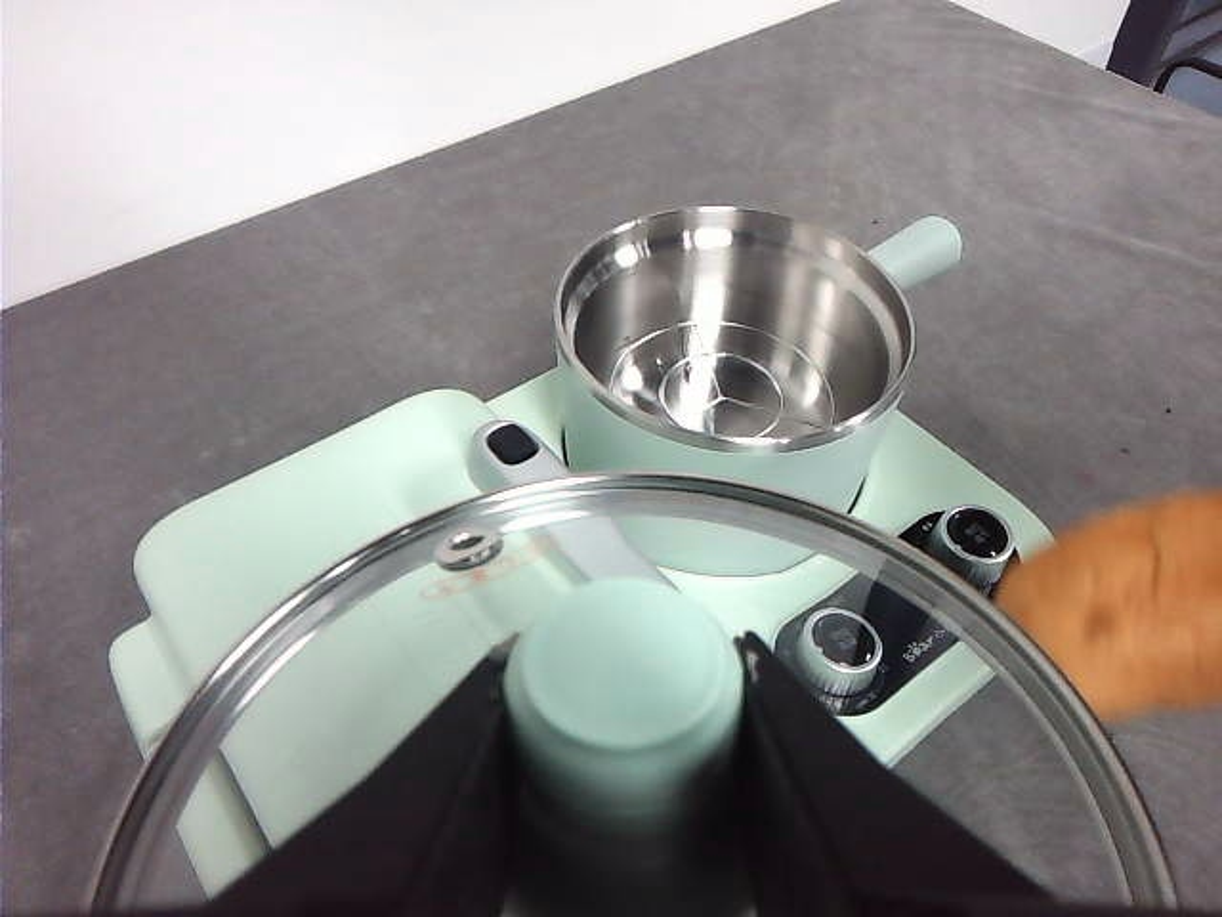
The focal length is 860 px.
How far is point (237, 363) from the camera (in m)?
0.55
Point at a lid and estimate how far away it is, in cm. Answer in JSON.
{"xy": [944, 692], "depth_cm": 35.9}
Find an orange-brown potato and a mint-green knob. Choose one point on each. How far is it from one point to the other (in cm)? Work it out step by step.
Orange-brown potato: pixel (1121, 600), depth ≈ 28.7 cm
Mint-green knob: pixel (621, 679), depth ≈ 10.5 cm
Gap in the image plane ≈ 16.5 cm
Depth gap = 28.7 − 10.5 = 18.2 cm
Total distance = √(gap in the image plane² + depth gap²) = √(16.5² + 18.2²) = 24.6 cm
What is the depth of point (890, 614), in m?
0.37
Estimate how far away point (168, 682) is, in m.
0.33
